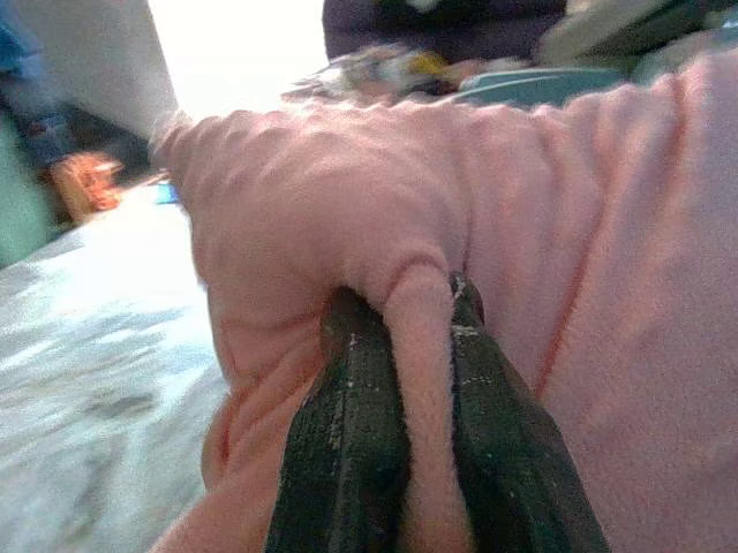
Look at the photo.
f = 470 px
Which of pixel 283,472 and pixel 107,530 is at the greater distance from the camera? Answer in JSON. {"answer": "pixel 107,530"}
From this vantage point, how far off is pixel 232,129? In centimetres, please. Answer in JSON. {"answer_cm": 14.7}
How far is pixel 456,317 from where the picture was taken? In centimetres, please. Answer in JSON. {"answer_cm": 7.3}
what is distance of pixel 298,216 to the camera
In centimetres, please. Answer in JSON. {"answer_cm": 10.3}
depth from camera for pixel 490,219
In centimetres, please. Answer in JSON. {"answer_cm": 11.9}
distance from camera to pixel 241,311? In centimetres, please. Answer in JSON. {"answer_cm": 12.5}
